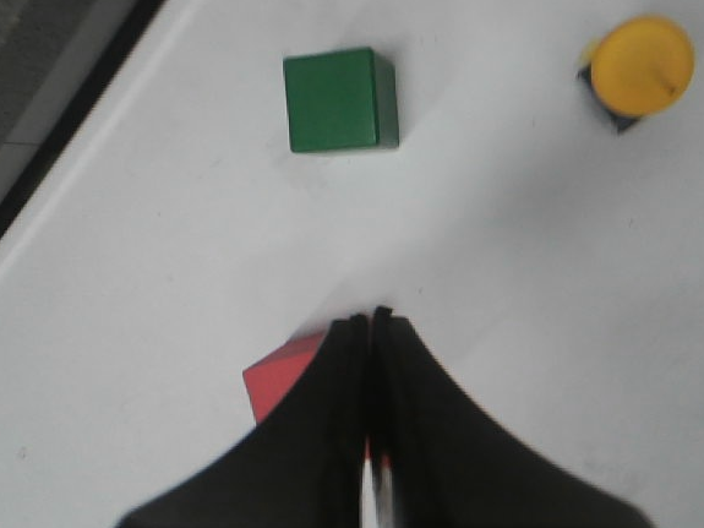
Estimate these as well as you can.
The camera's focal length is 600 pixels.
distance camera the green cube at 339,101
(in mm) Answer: approx. 267 millimetres
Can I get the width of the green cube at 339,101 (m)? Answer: approx. 0.055 metres
